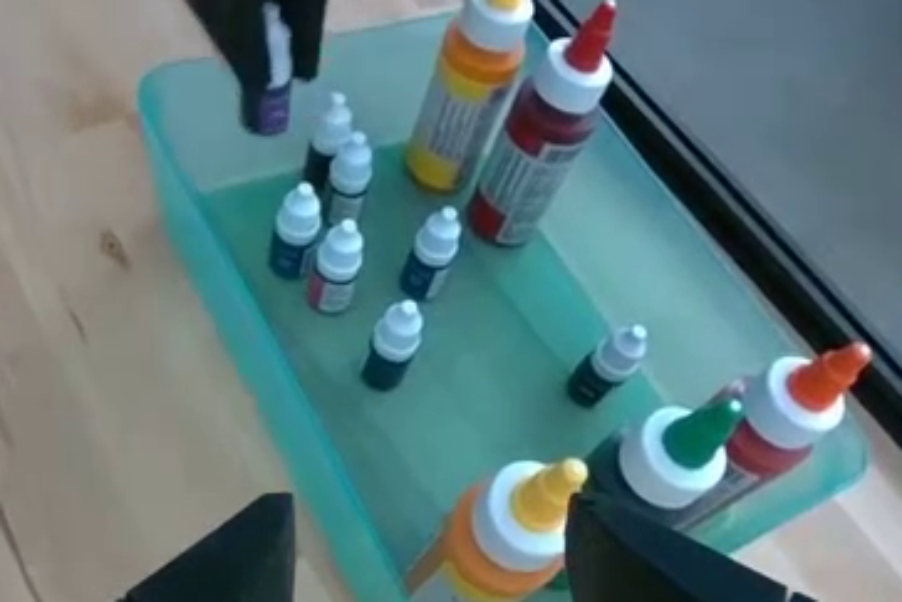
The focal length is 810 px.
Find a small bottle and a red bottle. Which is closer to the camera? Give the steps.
Small bottle: pixel (494, 556), depth ≈ 20.9 cm
Red bottle: pixel (551, 122), depth ≈ 31.7 cm
Comparison: 20.9 < 31.7
Closer to the camera: small bottle
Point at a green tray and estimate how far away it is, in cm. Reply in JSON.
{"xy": [385, 452], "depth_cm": 32.0}
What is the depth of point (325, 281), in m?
0.320
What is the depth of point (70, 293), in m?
0.324
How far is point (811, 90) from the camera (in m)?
2.050
